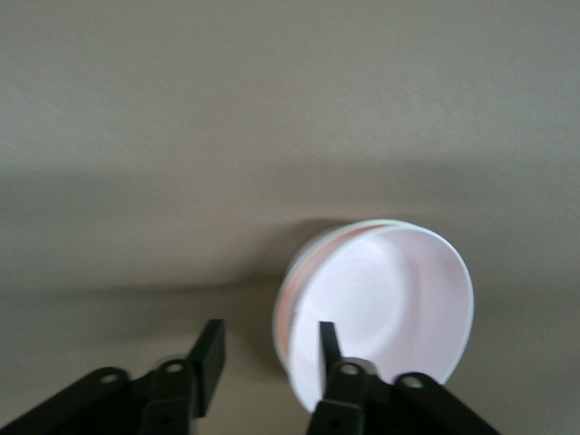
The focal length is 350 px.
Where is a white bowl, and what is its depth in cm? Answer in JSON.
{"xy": [313, 249], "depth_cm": 20.6}
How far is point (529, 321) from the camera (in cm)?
26.8
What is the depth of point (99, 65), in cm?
19.6
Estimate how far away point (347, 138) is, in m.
0.224
